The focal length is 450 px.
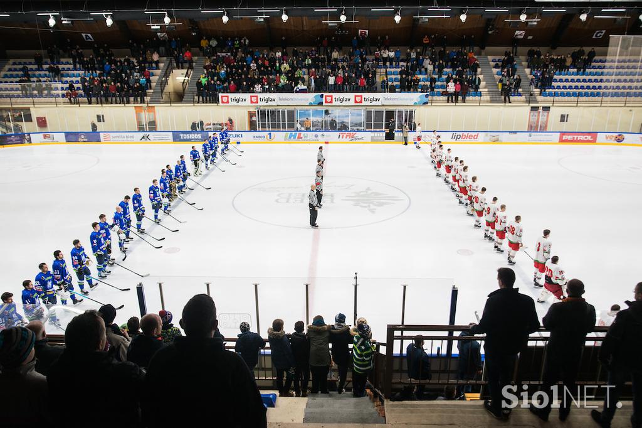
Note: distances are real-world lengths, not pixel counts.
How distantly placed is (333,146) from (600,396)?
21.9 metres

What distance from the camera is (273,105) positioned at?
26.7m

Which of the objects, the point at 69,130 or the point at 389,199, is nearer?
the point at 389,199

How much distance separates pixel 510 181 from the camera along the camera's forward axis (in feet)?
55.5

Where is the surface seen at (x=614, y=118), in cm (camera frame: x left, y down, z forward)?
(-1657, -540, 2541)

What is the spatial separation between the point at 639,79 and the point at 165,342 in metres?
31.1

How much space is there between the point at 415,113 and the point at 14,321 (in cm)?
2425

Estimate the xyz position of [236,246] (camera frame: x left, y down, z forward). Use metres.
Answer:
(2.03, 0.78, 10.80)

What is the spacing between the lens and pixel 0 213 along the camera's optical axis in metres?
13.6

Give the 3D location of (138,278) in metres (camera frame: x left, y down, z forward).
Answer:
(3.71, 1.32, 9.12)

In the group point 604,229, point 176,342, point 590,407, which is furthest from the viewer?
point 604,229

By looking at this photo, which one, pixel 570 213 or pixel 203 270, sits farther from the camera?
pixel 570 213

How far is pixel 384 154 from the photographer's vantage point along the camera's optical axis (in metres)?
22.5

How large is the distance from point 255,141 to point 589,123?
1918 centimetres

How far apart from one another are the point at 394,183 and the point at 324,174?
3.06 metres

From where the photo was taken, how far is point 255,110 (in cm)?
2714

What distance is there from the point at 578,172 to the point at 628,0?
9216 mm

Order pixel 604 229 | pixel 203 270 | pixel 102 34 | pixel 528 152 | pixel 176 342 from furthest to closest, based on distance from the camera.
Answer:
pixel 102 34 > pixel 528 152 > pixel 604 229 > pixel 203 270 > pixel 176 342

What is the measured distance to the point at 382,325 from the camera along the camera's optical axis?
22.3ft

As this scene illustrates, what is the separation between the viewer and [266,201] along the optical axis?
47.7 feet

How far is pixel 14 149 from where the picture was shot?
979 inches

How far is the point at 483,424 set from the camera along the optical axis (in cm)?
302

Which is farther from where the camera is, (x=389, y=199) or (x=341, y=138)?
(x=341, y=138)
